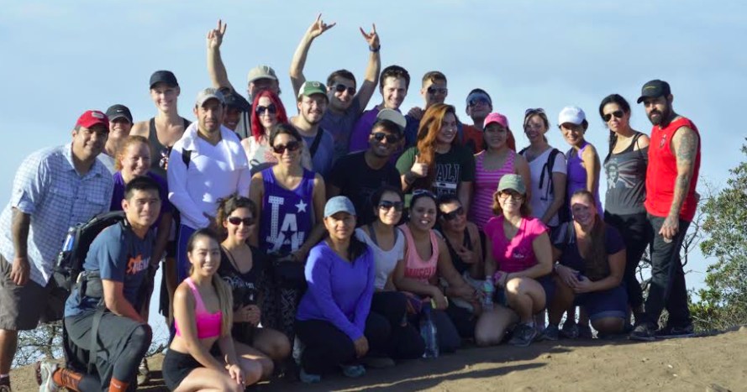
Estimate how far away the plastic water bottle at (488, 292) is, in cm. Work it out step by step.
Edges: (488, 278), (488, 309)
Actual span ≈ 28.5 cm
Span in the image = 309 − 278 = 31 px
Focal length ≈ 1040 px
Depth = focal length × actual span ÷ span in the image = 1040 × 28.5 ÷ 31 = 956.1 cm
